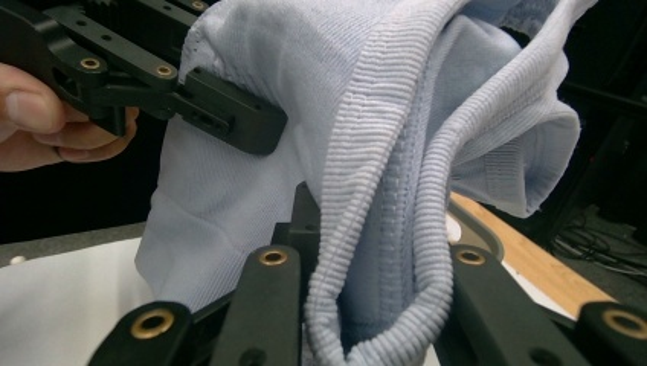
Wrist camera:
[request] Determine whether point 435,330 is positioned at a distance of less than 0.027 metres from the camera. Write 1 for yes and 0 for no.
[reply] 0
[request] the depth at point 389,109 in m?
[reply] around 0.071 metres
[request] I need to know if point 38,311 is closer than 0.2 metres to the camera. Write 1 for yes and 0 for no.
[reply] 0
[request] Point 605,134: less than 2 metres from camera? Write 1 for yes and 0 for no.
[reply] 1
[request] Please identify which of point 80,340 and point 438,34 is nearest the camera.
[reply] point 438,34
